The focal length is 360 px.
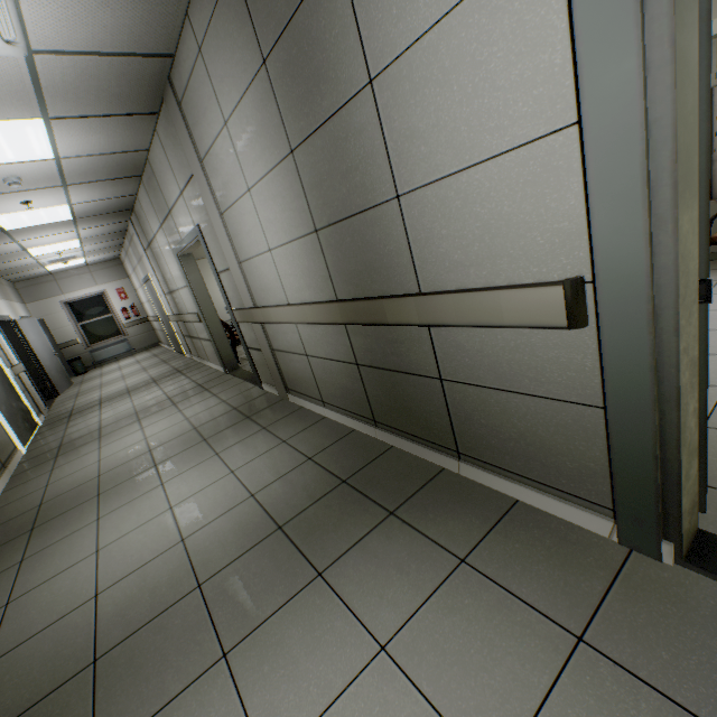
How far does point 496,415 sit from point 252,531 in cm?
164

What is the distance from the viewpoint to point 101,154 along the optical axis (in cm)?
432

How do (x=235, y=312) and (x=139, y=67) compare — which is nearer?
(x=139, y=67)

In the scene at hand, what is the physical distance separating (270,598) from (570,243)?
79.3 inches

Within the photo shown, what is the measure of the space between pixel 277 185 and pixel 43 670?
301cm

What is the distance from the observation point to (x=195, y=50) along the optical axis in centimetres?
268

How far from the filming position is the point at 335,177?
6.64 ft

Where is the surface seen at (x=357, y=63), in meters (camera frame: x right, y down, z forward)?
(0.00, -1.32, 1.60)

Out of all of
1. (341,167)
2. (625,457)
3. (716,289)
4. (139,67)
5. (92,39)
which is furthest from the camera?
(716,289)

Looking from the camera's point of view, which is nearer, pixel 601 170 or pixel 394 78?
pixel 601 170

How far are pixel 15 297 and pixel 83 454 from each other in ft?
29.9

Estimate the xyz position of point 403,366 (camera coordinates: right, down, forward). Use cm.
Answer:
(28, 5, 224)

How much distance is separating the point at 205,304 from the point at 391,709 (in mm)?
5784

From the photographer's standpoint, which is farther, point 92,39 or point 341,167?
point 92,39

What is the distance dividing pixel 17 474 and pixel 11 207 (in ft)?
12.2

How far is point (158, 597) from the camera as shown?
6.43 ft

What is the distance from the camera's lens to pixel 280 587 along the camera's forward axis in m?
1.79

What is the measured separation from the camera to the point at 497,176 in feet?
4.34

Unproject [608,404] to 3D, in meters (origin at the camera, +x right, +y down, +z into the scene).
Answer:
(0.92, 0.17, 1.31)

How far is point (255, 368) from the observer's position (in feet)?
15.7

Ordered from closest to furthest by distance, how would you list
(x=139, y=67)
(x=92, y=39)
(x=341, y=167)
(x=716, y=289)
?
(x=341, y=167), (x=92, y=39), (x=139, y=67), (x=716, y=289)

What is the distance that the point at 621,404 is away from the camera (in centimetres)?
128

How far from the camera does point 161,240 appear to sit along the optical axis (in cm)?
621
